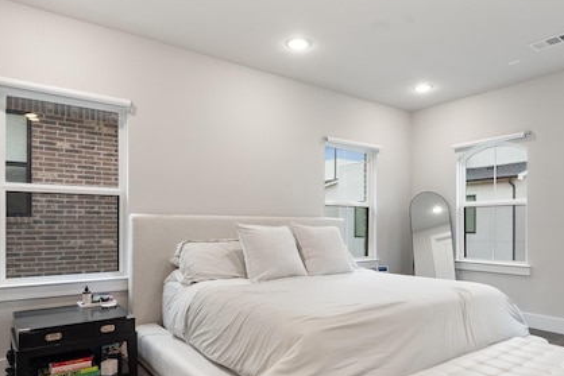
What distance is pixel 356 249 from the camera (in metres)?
5.03

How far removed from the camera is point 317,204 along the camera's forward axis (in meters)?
4.63

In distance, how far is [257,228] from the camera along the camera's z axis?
336cm

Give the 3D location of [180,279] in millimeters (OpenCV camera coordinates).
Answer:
(-792, 732, 3166)

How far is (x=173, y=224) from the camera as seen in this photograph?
3.49 metres

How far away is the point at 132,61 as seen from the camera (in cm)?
363

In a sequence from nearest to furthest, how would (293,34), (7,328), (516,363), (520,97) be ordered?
(516,363) → (7,328) → (293,34) → (520,97)

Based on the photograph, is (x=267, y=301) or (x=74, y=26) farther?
(x=74, y=26)

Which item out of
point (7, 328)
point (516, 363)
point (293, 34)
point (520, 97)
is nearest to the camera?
point (516, 363)

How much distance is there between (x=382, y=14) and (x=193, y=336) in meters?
2.72

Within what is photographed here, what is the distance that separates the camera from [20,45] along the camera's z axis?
3198 mm

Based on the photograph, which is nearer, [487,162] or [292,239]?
[292,239]

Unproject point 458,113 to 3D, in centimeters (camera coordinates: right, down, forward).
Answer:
(225, -93, 501)

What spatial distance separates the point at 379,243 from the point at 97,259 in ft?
10.7

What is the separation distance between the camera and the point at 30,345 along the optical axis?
240cm

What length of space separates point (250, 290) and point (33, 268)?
183 cm

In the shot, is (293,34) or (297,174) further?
(297,174)

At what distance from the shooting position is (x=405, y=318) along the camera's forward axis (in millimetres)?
2013

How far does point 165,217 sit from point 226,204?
0.69 meters

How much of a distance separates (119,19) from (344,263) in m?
2.75

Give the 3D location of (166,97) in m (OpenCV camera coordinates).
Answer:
(-1.01, -0.79, 3.75)

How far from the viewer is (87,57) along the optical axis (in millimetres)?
3438

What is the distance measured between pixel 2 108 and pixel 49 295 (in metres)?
1.42
